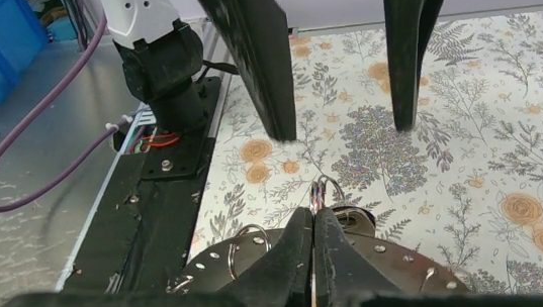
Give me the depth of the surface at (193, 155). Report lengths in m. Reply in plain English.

Roughly 0.551 metres from the viewpoint.

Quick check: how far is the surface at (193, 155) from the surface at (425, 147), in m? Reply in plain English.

That's roughly 0.279 metres.

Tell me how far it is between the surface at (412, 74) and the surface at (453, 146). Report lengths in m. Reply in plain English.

0.383 metres

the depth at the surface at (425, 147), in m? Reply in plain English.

The depth is 0.489 metres.

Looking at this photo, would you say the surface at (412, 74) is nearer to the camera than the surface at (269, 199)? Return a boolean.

True

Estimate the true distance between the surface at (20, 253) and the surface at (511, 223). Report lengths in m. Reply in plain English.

The distance is about 0.513 metres.

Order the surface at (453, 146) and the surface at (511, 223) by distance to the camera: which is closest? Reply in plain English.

the surface at (511, 223)

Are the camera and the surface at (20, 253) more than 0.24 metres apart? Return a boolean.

True

